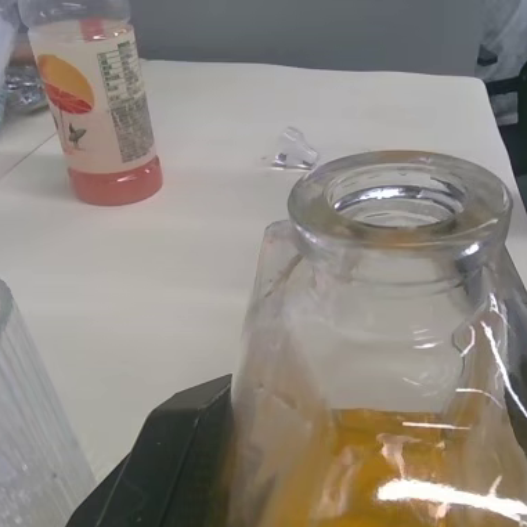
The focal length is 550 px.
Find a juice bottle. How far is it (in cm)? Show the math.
Pixel: (82, 40)
Edges: (50, 106), (143, 88)
Apparent span = sqrt((143 - 50)**2 + (106 - 88)**2) = 95 px
Actual span ~ 5.8 cm
Distance from the camera = focal length * actual span / apparent span = 550 * 5.8 / 95 = 33.6 cm
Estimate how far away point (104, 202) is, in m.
0.371
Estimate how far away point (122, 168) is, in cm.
36.1
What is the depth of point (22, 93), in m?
0.468
